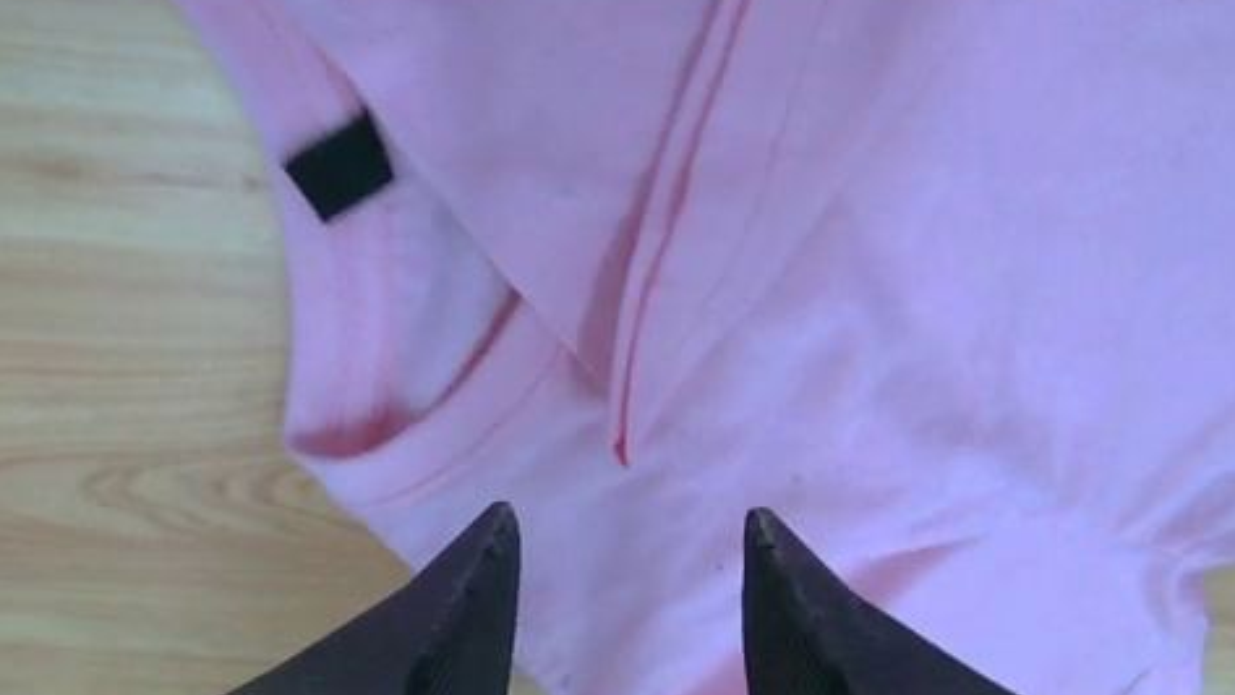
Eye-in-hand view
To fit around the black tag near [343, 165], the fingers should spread 2 centimetres.
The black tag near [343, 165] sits 22 centimetres from the camera.
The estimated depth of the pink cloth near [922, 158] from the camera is 24 centimetres.
